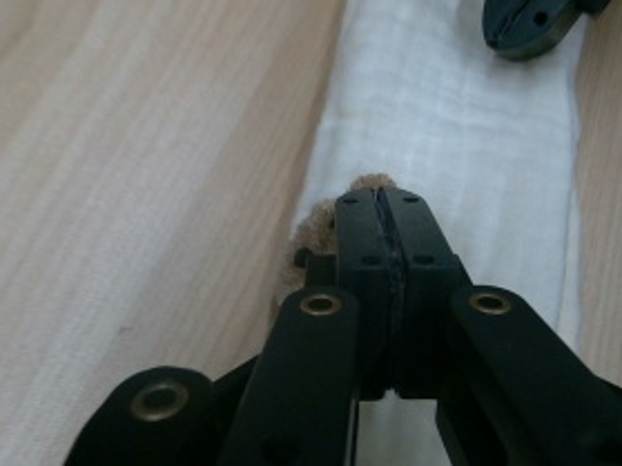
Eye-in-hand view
The range from the camera to the surface at 366,348 is 3.2 in.
The range from the camera to the cloth at 449,103 is 5.1 in.
The range from the camera to the surface at 478,244 is 4.5 in.
The range from the camera to the surface at 569,362 is 2.3 in.
The range from the camera to the surface at 502,39 is 4.9 in.
The range from the camera to the surface at 67,422 is 4.4 in.
